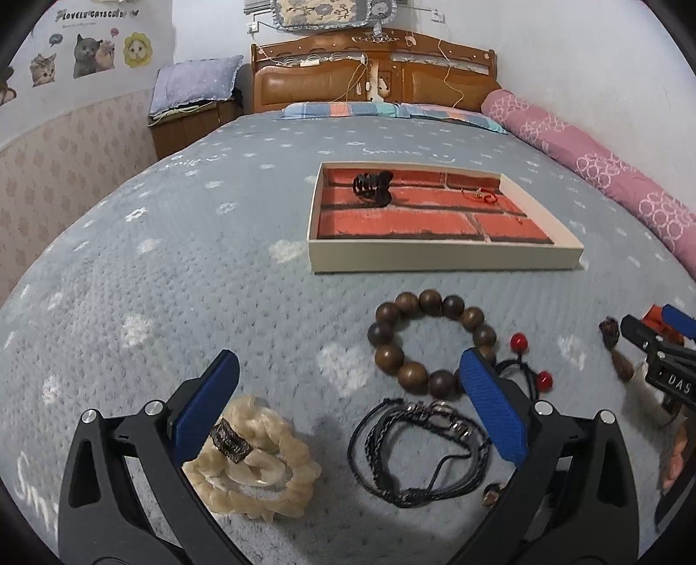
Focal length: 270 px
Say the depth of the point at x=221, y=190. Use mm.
422 mm

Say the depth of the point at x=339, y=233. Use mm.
299 mm

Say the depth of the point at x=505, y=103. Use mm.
1185 mm

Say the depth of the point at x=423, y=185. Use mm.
418 mm

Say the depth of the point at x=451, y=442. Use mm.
129 mm

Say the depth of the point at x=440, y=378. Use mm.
150 mm

